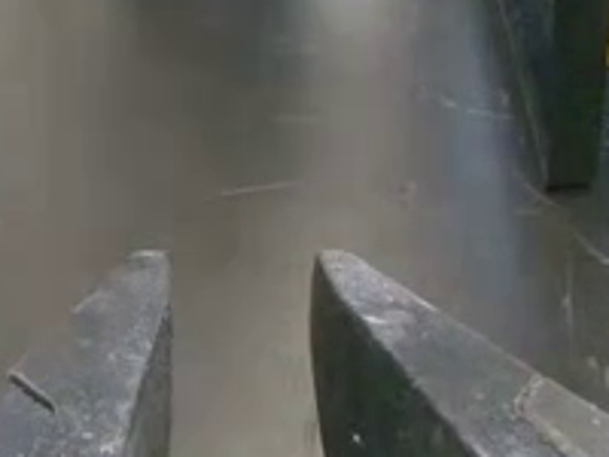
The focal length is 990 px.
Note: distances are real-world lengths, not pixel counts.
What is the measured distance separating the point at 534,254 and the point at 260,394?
65mm

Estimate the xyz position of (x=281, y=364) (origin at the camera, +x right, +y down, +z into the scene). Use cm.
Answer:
(-0.5, 2.7, 20.5)

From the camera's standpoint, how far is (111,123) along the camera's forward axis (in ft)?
0.838

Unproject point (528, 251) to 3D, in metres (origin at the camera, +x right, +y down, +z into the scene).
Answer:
(0.046, 0.004, 0.218)

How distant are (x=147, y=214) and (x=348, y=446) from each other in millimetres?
148

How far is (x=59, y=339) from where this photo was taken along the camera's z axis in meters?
0.082

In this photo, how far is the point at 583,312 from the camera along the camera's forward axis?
0.207m

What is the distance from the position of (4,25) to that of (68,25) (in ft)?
0.072

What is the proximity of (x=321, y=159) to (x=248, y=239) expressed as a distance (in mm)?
29

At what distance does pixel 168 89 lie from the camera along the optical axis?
261mm

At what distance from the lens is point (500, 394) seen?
7.5 centimetres

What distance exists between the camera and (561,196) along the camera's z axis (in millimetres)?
226

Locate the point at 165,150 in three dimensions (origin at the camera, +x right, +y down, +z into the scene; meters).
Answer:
(-0.035, -0.020, 0.247)

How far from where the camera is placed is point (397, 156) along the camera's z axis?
0.238m

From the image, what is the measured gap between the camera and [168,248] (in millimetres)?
227

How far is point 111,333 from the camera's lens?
0.083 meters

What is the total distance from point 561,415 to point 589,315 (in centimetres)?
13.9

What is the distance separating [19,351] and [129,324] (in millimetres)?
135
